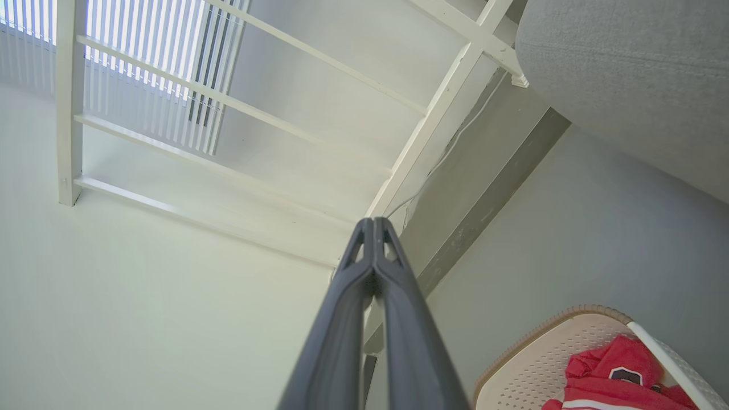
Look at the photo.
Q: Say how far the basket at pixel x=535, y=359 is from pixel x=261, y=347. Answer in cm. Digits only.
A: 78.5
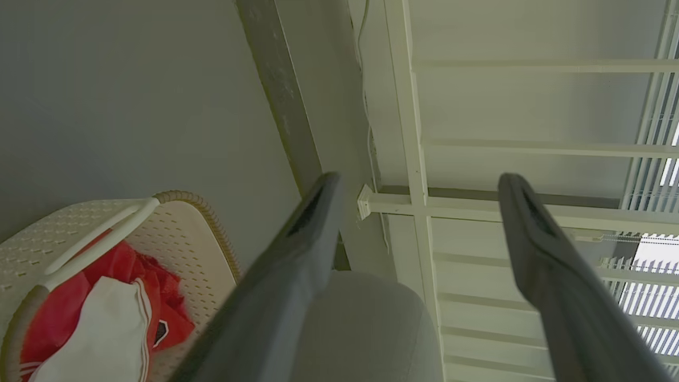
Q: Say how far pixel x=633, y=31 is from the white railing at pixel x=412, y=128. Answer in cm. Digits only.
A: 56.2
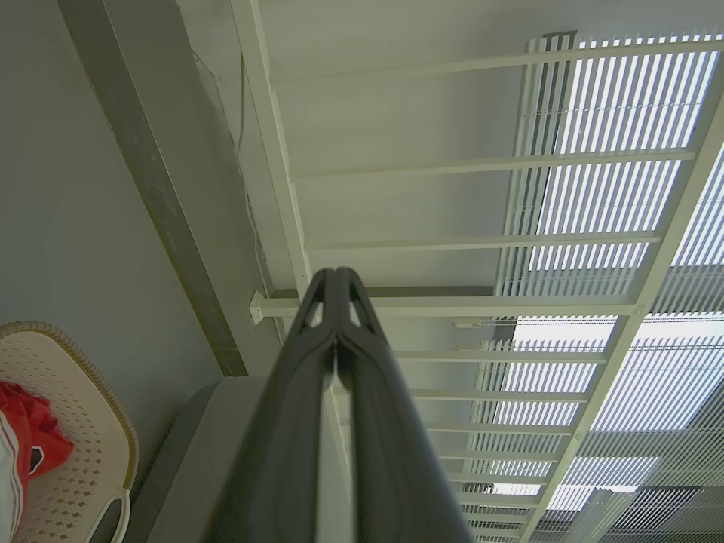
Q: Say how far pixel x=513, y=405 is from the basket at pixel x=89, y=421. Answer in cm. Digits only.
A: 123.7
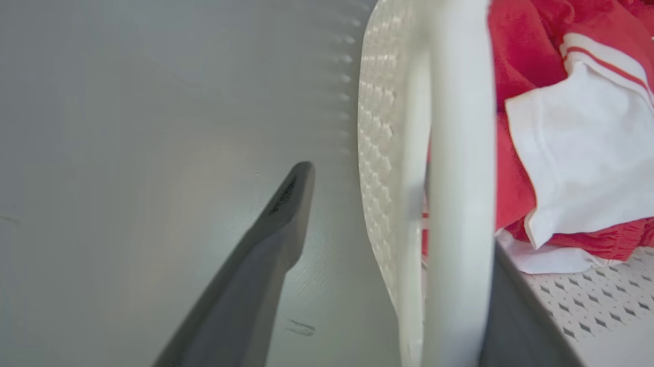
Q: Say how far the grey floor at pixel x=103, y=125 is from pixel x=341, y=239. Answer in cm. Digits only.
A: 16.3
